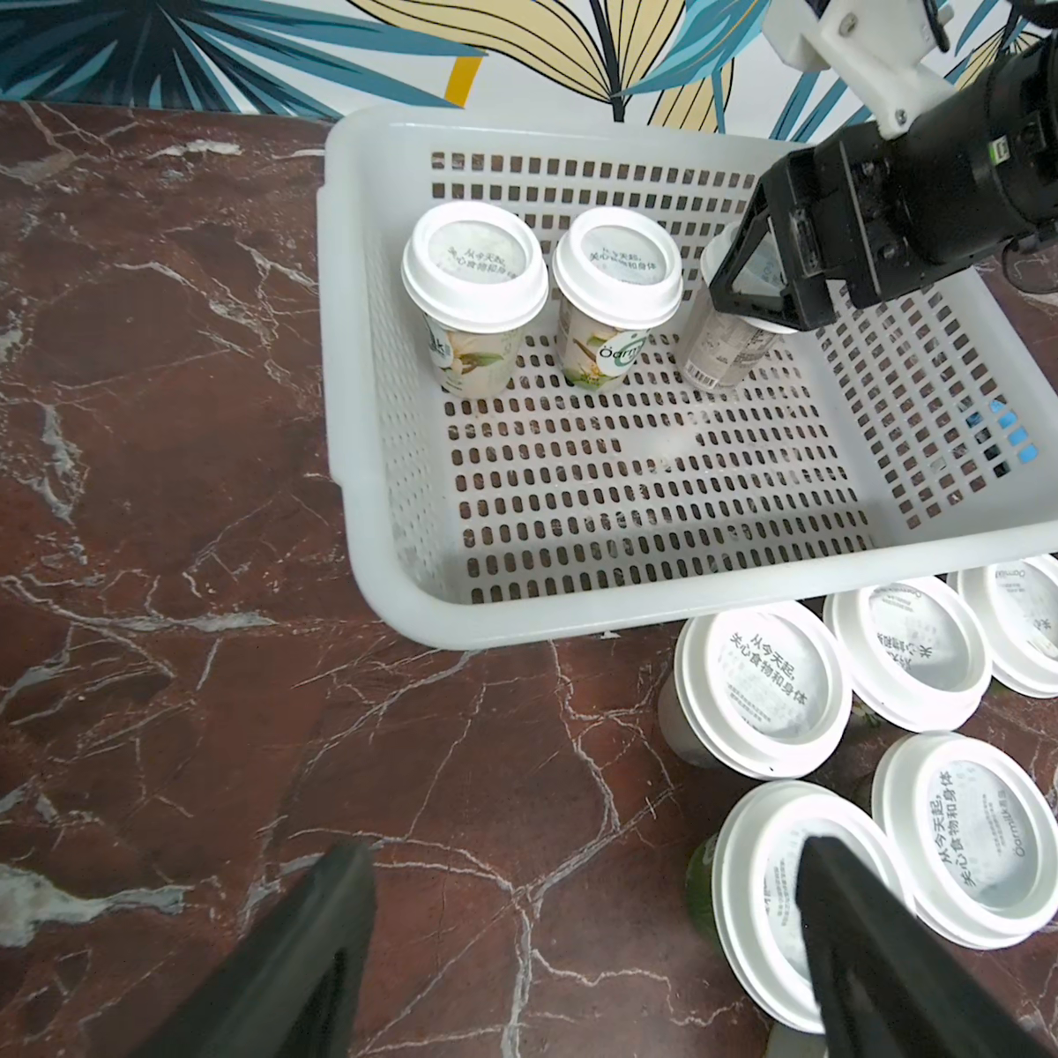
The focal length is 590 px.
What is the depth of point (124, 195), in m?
0.370
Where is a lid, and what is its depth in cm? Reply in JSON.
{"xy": [476, 277], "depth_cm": 30.2}
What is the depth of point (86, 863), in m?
0.224
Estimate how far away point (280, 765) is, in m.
0.253
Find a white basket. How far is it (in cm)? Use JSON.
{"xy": [547, 512], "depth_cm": 32.8}
